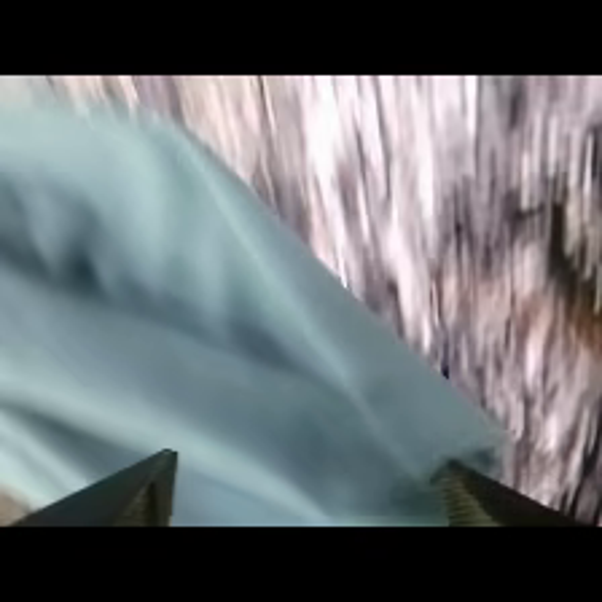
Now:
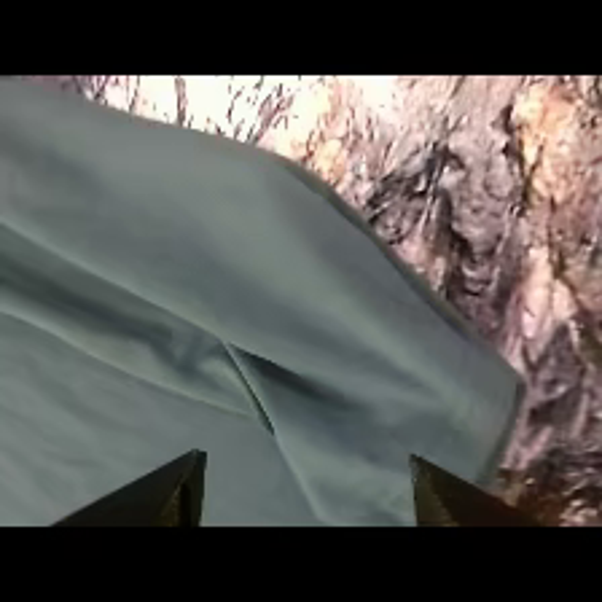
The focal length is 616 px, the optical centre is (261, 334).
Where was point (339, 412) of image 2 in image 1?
out of view
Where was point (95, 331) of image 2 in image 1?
out of view
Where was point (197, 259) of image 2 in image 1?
out of view
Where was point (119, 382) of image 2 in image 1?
out of view
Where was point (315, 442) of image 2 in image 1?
out of view
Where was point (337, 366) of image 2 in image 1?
out of view
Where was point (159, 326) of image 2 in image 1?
out of view
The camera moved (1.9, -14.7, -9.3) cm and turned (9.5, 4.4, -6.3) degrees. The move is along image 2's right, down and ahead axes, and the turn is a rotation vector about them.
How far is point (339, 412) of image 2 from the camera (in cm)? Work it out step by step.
In image 1: out of view, so can't triangulate
Estimated depth ≈ 30.5 cm
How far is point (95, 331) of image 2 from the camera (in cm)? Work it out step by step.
In image 1: out of view, so can't triangulate
Estimated depth ≈ 34.1 cm
